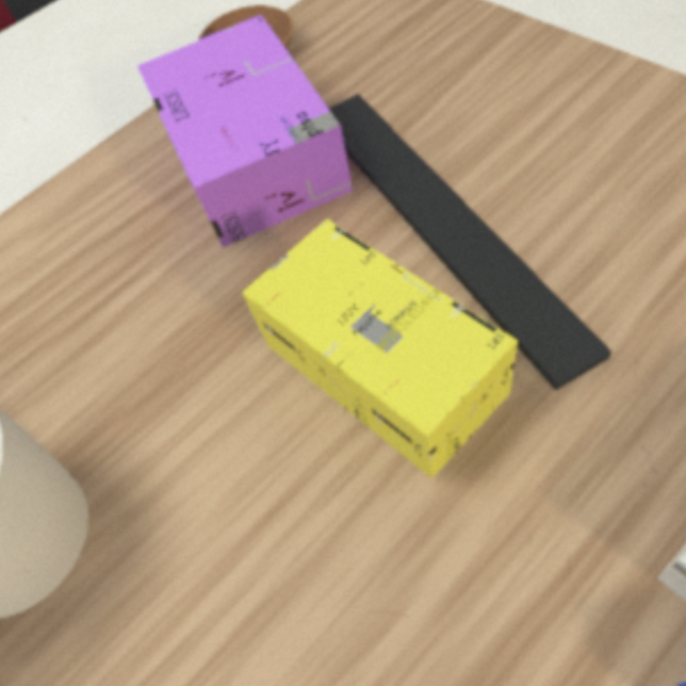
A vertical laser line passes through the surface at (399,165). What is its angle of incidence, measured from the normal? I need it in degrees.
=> 0
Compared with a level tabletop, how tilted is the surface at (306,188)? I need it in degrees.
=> 90
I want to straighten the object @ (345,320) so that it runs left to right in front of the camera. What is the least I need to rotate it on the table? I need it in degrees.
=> 45
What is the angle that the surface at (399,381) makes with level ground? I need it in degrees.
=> 0
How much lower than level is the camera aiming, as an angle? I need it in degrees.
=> 56
